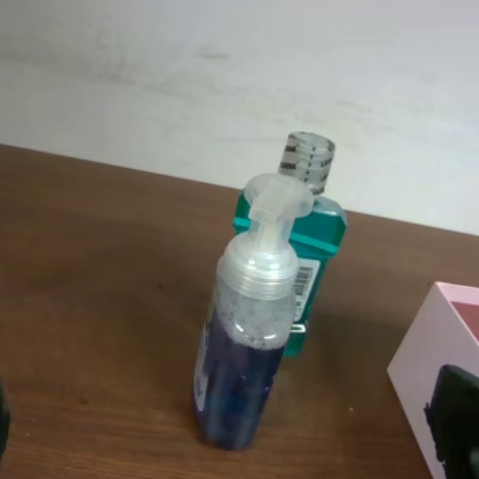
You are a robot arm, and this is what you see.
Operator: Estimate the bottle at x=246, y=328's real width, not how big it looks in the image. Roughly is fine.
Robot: 45 mm.
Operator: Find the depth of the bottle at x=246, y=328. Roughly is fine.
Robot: 230 mm.
